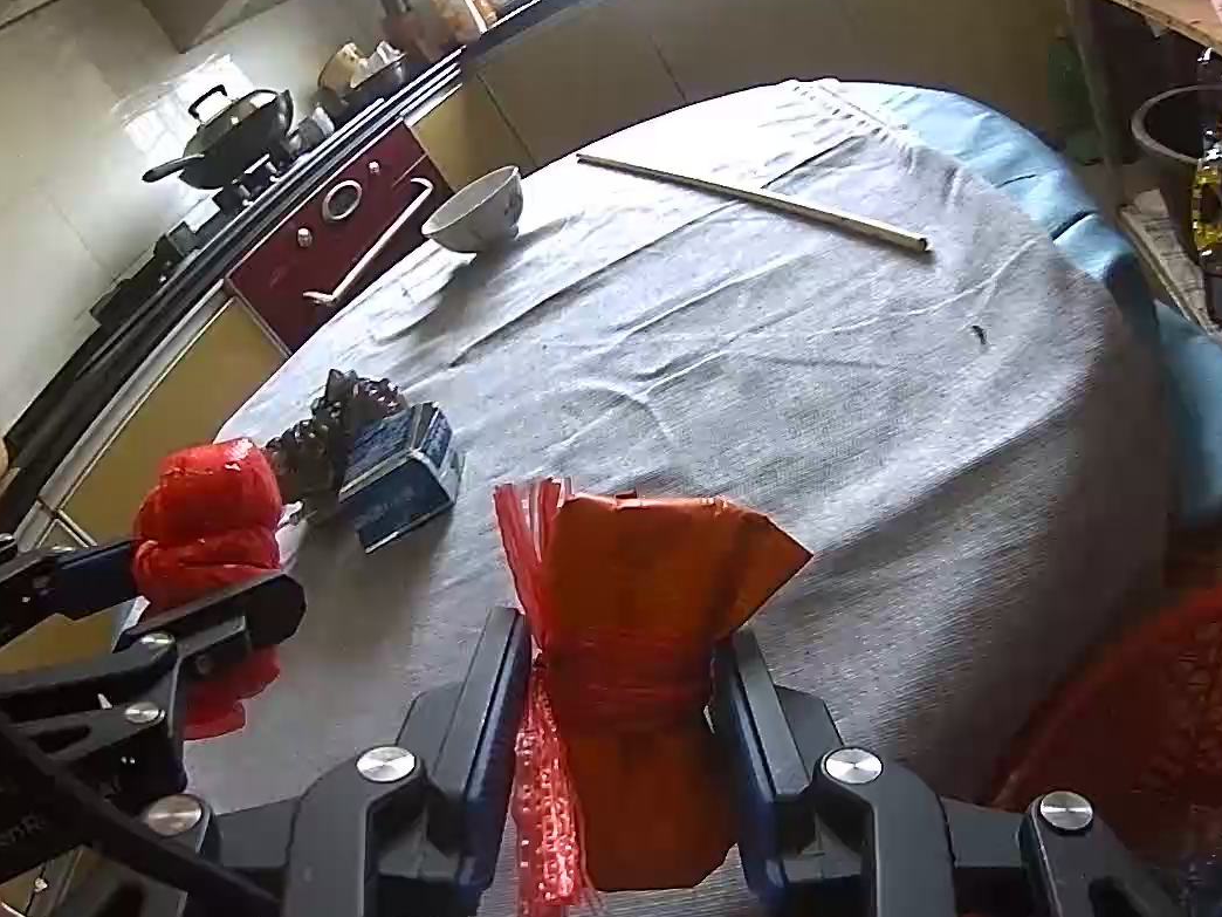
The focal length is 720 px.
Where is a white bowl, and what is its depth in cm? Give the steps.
Location: (478, 218)
Opposite edges: (432, 240), (521, 196)
Span in the image = √((521 - 432)² + (240 - 196)²) = 99 px
True span ≈ 9.9 cm
Distance = focal length · true span / span in the image = 720 · 9.9 / 99 = 72.0 cm
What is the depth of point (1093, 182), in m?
1.20
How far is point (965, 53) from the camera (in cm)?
124.1
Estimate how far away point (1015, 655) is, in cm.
19.4
